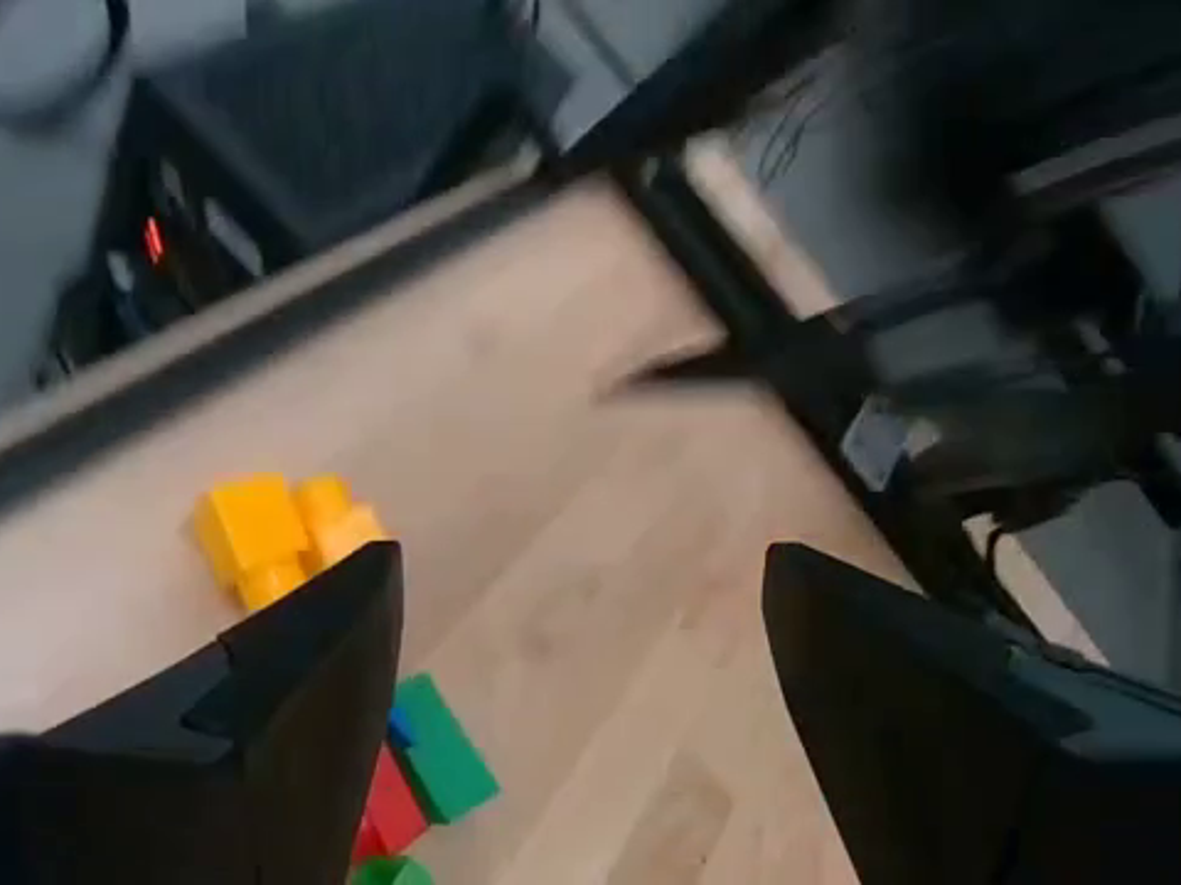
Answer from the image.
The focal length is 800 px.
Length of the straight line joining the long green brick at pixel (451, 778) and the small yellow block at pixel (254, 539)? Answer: 13 centimeters
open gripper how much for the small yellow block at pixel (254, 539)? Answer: 4 centimeters
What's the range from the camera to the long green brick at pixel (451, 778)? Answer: 34 centimeters
